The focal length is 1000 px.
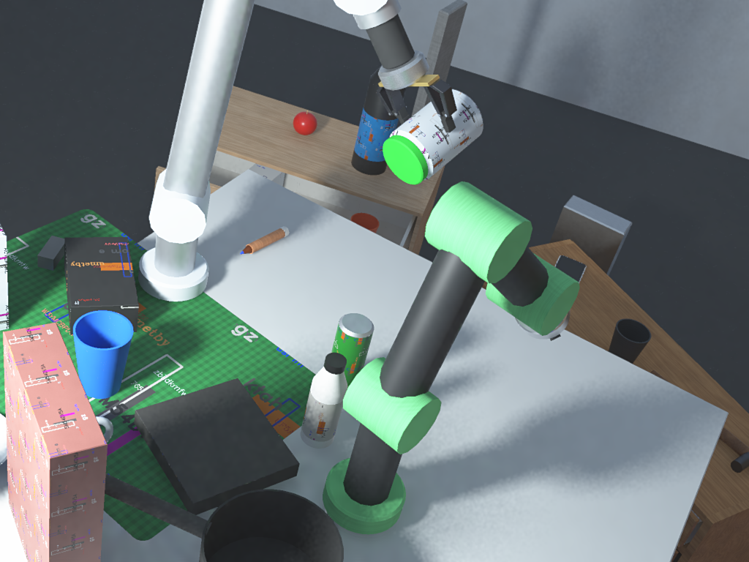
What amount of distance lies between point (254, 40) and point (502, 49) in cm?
109.1

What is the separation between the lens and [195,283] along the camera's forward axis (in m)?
1.619

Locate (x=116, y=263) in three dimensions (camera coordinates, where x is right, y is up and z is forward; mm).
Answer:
(-406, 27, 1579)

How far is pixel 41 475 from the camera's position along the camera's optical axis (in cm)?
102.6

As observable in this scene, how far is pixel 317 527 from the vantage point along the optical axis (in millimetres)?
1259

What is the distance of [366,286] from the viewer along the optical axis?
5.767 feet

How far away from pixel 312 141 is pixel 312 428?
4.018ft

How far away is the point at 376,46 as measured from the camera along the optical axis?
4.665 ft

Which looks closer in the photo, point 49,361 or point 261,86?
point 49,361

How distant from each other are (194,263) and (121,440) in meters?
0.358

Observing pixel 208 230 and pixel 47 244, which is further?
pixel 208 230

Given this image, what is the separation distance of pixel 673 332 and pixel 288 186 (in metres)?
1.479

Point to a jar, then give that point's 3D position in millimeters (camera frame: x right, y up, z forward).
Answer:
[431,140], at (82, 203, 1455)

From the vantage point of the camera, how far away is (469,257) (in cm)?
113.8

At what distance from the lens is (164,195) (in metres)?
1.514

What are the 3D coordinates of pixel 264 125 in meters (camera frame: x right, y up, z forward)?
(-0.277, 0.391, 2.523)

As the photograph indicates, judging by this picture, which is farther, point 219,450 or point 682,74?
point 682,74

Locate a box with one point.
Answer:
(215,445)

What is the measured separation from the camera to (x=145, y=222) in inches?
126.37
